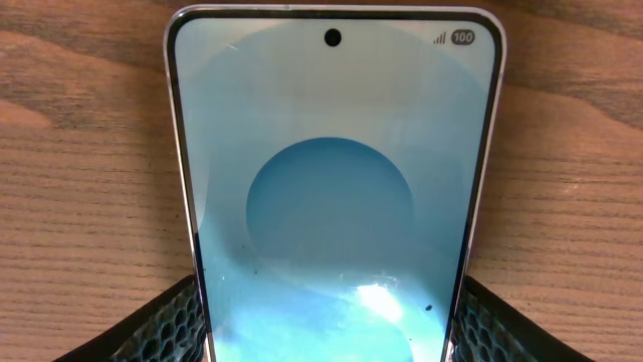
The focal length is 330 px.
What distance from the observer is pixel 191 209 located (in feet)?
0.26

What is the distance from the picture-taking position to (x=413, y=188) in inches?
3.03

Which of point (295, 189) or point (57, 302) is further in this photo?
point (57, 302)

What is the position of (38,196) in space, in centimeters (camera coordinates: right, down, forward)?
(-7.7, 0.4, 8.8)

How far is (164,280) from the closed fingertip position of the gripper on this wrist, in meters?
0.05

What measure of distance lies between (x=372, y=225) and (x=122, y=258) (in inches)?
2.86

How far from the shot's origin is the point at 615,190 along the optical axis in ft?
0.28

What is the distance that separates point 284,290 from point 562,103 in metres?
0.08

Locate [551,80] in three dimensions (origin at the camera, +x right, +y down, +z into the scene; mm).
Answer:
(54, -24, 76)

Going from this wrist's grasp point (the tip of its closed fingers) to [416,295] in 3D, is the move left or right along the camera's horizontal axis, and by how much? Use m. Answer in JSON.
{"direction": "right", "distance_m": 0.025}

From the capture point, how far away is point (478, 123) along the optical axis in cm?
7.1

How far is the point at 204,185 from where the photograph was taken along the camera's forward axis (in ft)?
0.26

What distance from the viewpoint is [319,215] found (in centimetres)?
7.9

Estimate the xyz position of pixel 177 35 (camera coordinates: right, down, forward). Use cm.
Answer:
(-3.1, -3.0, 6.7)

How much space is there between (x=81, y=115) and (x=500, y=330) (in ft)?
0.36

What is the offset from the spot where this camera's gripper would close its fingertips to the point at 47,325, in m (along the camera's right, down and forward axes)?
(-0.087, 0.012, 0.007)

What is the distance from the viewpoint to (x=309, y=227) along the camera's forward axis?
0.264 feet

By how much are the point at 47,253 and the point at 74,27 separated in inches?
2.52

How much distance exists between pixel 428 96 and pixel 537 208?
1.84 inches

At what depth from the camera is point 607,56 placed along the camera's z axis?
0.07m

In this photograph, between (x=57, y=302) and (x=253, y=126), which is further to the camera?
(x=57, y=302)

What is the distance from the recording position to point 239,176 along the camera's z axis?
0.08m

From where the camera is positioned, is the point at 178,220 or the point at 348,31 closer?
the point at 348,31

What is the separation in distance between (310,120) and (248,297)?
0.166 ft
